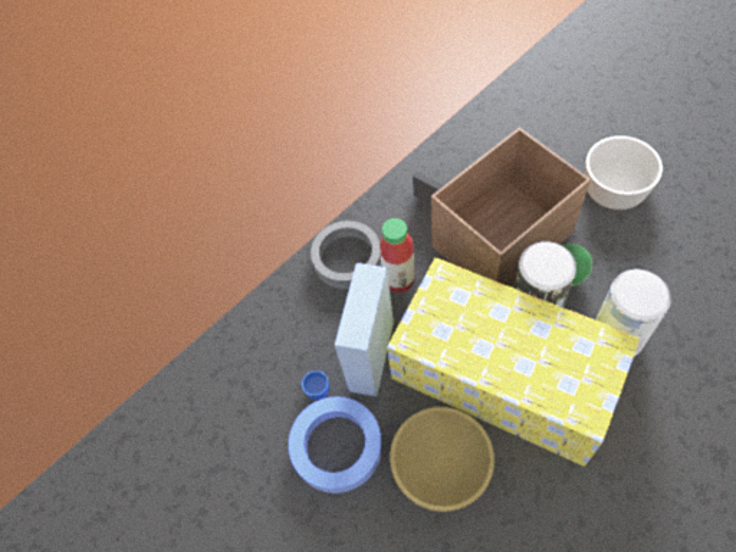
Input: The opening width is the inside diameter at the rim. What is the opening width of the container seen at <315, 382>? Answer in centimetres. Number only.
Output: 3
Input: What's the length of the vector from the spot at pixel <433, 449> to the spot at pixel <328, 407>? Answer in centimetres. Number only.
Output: 14
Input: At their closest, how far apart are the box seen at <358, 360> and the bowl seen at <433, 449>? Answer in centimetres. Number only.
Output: 6
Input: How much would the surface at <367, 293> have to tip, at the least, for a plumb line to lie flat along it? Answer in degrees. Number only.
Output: 90
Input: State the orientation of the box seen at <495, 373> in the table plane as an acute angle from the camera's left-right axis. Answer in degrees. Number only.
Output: 27
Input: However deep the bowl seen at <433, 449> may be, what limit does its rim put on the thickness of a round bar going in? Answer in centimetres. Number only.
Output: 11
